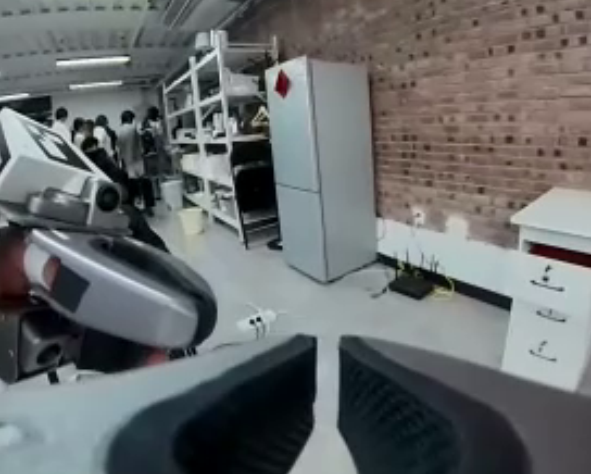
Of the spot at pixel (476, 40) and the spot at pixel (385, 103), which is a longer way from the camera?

The spot at pixel (385, 103) is more distant.

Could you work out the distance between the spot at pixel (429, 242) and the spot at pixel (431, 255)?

That's roughly 0.09 meters.

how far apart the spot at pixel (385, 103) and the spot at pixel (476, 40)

roughly 0.79 meters

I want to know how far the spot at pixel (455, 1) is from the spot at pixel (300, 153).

Roughly 1.32 meters in a straight line.

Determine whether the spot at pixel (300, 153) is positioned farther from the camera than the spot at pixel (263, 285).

No

